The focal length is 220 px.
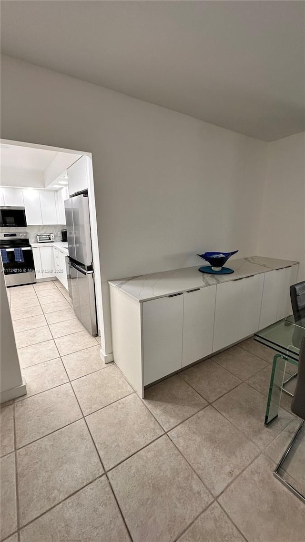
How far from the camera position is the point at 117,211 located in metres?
2.05

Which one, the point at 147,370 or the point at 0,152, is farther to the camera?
the point at 0,152

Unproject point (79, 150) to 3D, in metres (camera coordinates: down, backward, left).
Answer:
(-0.97, -1.78, 0.59)

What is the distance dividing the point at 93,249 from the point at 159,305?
1.03 m

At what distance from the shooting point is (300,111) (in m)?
2.22

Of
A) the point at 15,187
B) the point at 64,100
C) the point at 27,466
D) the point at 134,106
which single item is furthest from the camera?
the point at 15,187

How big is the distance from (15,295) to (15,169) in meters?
2.60

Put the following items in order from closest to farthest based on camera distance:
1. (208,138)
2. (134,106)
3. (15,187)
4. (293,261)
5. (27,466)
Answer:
(27,466), (134,106), (208,138), (293,261), (15,187)

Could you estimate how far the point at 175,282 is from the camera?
211 cm

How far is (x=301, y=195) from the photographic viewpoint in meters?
2.88

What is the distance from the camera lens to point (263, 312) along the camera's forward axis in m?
2.73

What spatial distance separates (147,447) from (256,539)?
0.68m

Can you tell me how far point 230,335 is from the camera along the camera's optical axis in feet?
7.91

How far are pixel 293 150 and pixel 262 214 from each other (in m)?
0.88

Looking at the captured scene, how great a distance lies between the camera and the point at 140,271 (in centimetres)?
232

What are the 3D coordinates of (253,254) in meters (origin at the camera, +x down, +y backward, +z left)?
(-0.27, -3.48, -1.61)

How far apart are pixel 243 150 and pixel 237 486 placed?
3.33m

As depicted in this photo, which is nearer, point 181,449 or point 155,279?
point 181,449

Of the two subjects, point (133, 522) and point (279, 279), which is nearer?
point (133, 522)

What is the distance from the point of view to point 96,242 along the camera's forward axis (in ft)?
6.72

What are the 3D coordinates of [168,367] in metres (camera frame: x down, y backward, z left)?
(0.87, -1.97, -0.14)

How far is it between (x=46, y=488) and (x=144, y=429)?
0.65 meters

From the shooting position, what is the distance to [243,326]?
252cm
